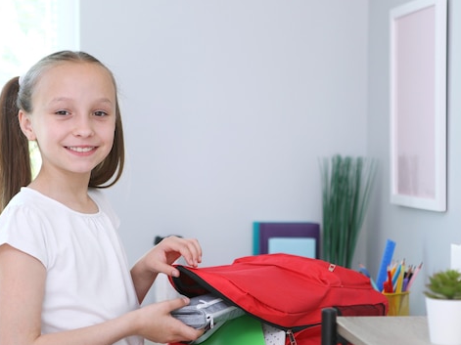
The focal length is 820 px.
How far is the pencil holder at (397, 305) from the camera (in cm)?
178.5
